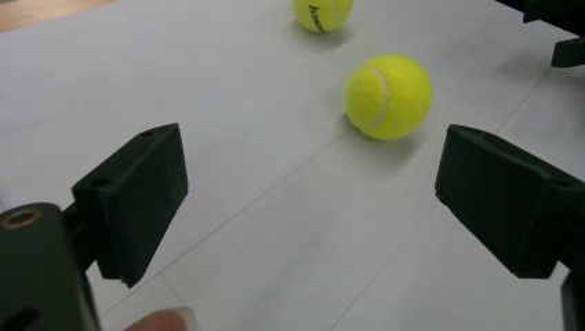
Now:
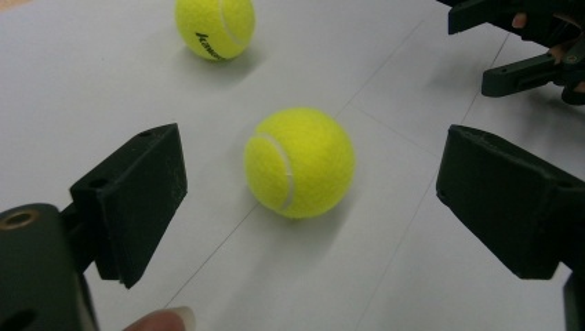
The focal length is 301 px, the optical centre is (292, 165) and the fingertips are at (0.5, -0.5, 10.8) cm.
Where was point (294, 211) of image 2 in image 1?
[381, 128]
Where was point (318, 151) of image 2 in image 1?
[408, 78]
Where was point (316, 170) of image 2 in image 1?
[406, 92]
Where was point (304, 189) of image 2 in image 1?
[395, 106]
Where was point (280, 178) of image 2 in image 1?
[378, 96]
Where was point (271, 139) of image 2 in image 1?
[373, 70]
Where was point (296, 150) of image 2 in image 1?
[393, 76]
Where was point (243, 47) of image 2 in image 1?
[341, 22]
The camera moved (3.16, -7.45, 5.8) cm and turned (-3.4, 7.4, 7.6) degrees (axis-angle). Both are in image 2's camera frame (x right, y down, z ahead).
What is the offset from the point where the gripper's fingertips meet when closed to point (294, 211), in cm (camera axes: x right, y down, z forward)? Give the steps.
In image 1: (381, 128)
Lens distortion: small
Corrected for the turn = (381, 128) rotated by (3.4, -7.4, -7.6) degrees = (334, 102)
Shift in y = 102 - 211 = -109 px
Pixels from centre = 102 - 165 = -63 px
Depth = (focal length * move down - pixels from centre * move ahead) / shift = (301 * (-7.45) - (-63) * 5.8) / (-109) = (-2242.45 - (-365.4)) / (-109) = -1877.05 / (-109) = 17.2 cm
Right of the camera = (x - centre x) * depth / focal length = (294 - 292) * 17.2 / 301 = 0.1 cm
Down from the camera = (y - centre y) * depth / focal length = (211 - 165) * 17.2 / 301 = 2.6 cm
Offset = (right, down, depth) - fingertips = (0.1, 2.6, 17.2) - (0.5, -0.5, 10.8) = (-0.4, 3.1, 6.4) cm
Would closing now pinch that exact spot? no
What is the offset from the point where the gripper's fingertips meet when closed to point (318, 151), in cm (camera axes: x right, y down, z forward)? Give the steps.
In image 1: (408, 78)
Lens distortion: small
Corrected for the turn = (408, 78) rotated by (3.4, -7.4, -7.6) degrees = (354, 50)
Shift in y = 50 - 151 = -101 px
Pixels from centre = 50 - 165 = -115 px
Depth = (focal length * move down - pixels from centre * move ahead) / shift = (301 * (-7.45) - (-115) * 5.8) / (-101) = (-2242.45 - (-667)) / (-101) = -1575.45 / (-101) = 15.6 cm
Right of the camera = (x - centre x) * depth / focal length = (318 - 292) * 15.6 / 301 = 1.3 cm
Down from the camera = (y - centre y) * depth / focal length = (151 - 165) * 15.6 / 301 = -0.7 cm
Offset = (right, down, depth) - fingertips = (1.3, -0.7, 15.6) - (0.5, -0.5, 10.8) = (0.8, -0.2, 4.8) cm
Would closing now pinch that exact spot? no
